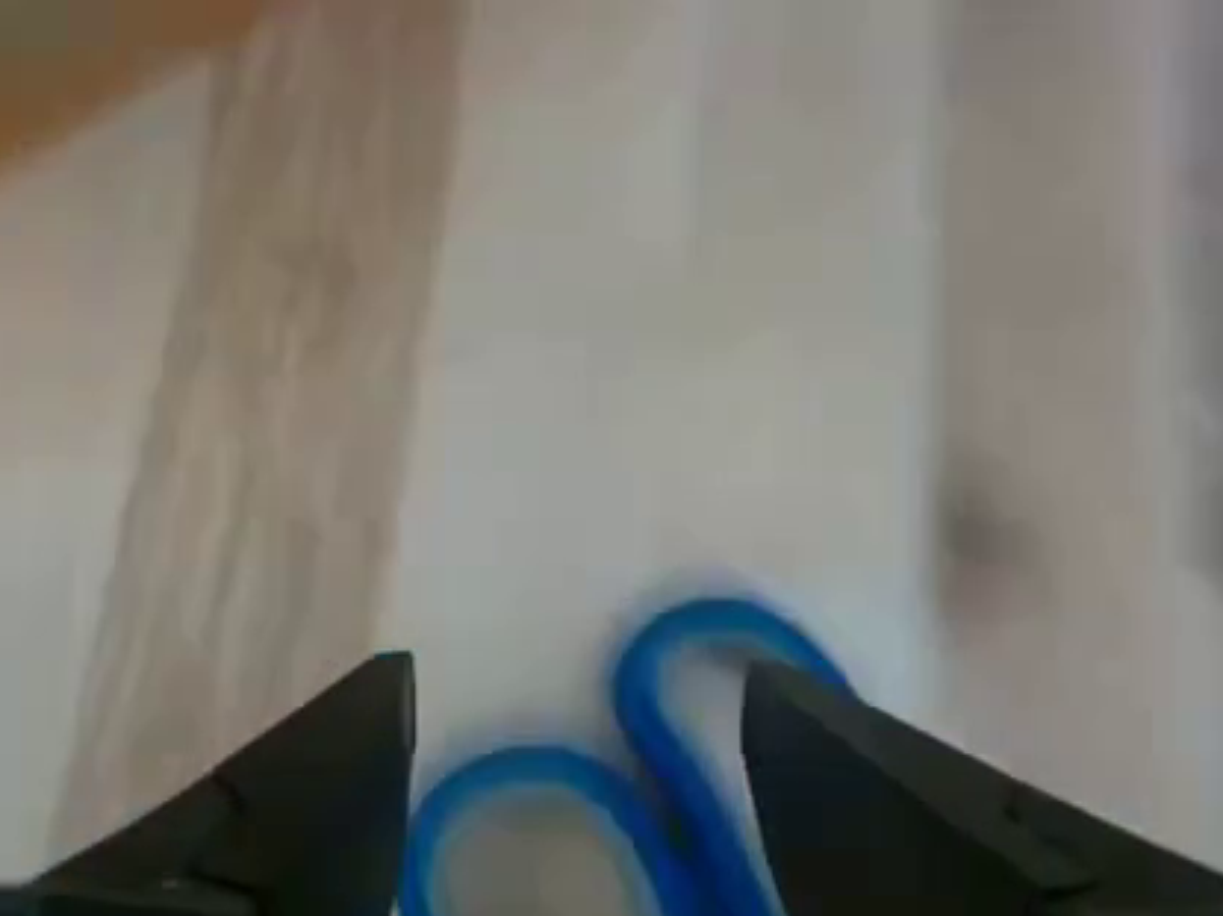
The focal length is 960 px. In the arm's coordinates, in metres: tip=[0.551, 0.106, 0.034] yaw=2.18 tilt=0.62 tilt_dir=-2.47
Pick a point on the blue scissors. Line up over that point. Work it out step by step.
Blue scissors: at (614, 811)
Going straight down, the gripper lands at: (569, 722)
Error right in the picture: about 0.006 m
Error up in the picture: about -0.014 m
Picture right, in the arm's axes = (cos(yaw), sin(yaw)) = (cos(2.18), sin(2.18)) = (-0.572, 0.820)
Picture up, in the arm's axes = (-sin(yaw), cos(yaw)) = (-0.820, -0.572)
Move = error right * picture right + error up * picture up = 0.006 * (-0.572, 0.820) + (-0.014) * (-0.820, -0.572) = (0.008, 0.013) m
Target = tip + move = (0.551, 0.106) + (0.008, 0.013) = (0.559, 0.119) m
Distance to move = sqrt(0.008^2 + 0.013^2) = 0.015 m
Lined up to begin with (within 0.02 m)? 0.015 < 0.02, so yes
